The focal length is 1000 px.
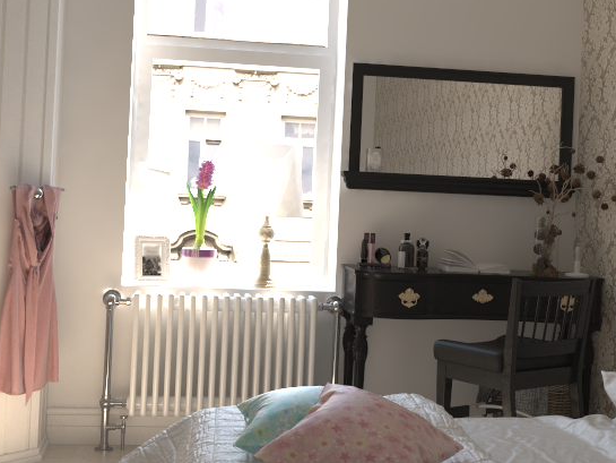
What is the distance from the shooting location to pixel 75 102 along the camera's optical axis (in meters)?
4.35

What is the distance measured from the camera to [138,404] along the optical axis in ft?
14.2

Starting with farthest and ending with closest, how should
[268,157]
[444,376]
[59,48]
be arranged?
[268,157], [59,48], [444,376]

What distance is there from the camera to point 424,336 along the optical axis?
4.60 m

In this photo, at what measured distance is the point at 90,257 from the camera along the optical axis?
4.39m

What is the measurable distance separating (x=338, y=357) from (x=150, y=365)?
2.71ft

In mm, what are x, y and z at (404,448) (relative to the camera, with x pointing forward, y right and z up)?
(2108, 202, -453)

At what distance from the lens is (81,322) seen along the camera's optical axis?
14.4 ft

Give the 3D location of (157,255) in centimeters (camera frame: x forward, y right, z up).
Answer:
(450, -67, -10)

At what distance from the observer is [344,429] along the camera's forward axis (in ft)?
7.04

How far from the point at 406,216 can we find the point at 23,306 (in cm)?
172

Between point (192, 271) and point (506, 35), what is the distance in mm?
1809

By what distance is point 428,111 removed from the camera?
4.55 m

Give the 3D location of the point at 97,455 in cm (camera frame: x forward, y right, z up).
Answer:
(424, -88, -93)

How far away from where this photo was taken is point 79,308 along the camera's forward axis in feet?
14.4

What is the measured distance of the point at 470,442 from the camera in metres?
2.45

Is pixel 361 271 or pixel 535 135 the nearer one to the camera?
pixel 361 271

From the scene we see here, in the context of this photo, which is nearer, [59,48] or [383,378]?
[59,48]

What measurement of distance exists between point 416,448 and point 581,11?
3.11 meters

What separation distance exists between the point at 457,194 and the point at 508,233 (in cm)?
31

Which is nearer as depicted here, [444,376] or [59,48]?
[444,376]

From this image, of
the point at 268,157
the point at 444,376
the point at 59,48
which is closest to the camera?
the point at 444,376

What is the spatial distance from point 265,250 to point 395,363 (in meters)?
0.79
